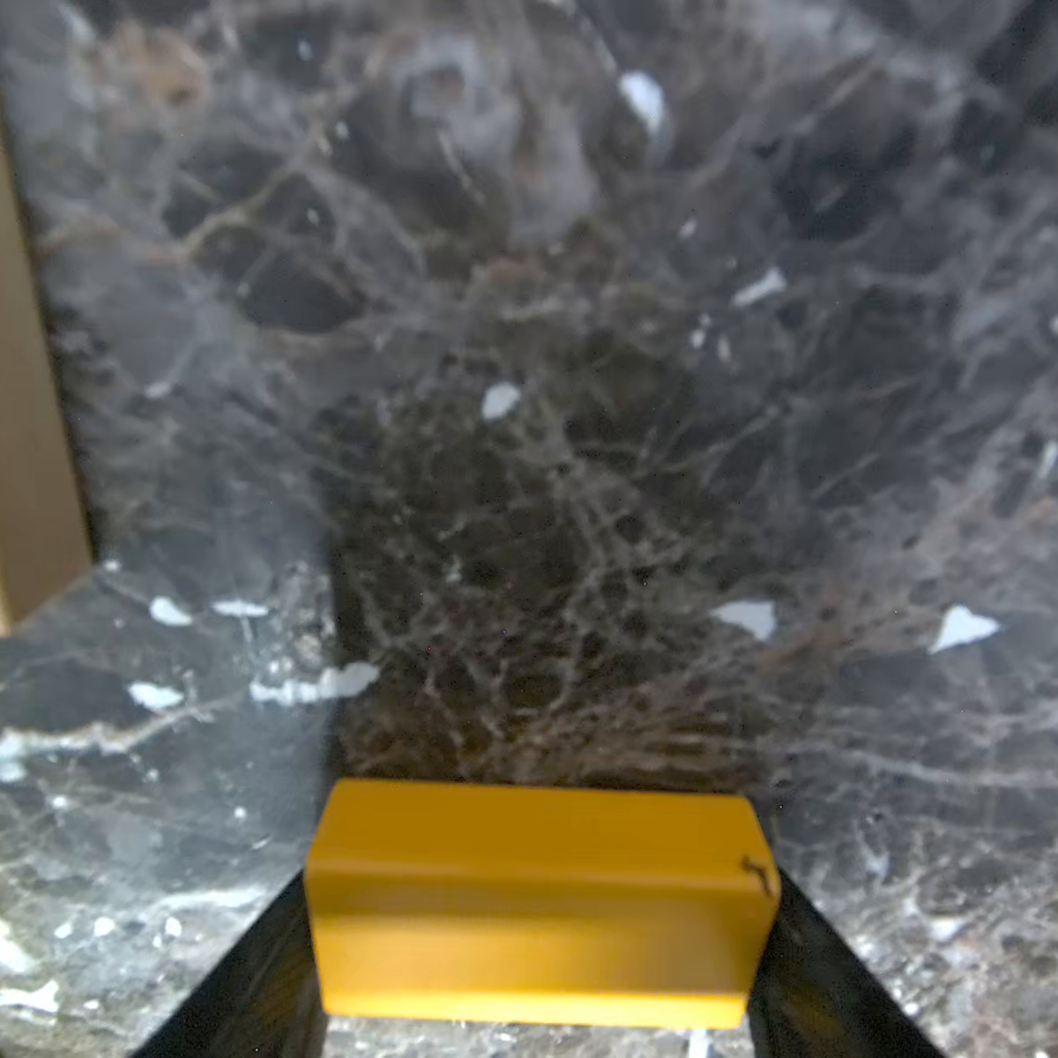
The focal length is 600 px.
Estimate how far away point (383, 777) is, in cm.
8.6
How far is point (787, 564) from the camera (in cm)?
7.4
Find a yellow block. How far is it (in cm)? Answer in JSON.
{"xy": [493, 901], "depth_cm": 7.6}
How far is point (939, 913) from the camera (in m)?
0.10
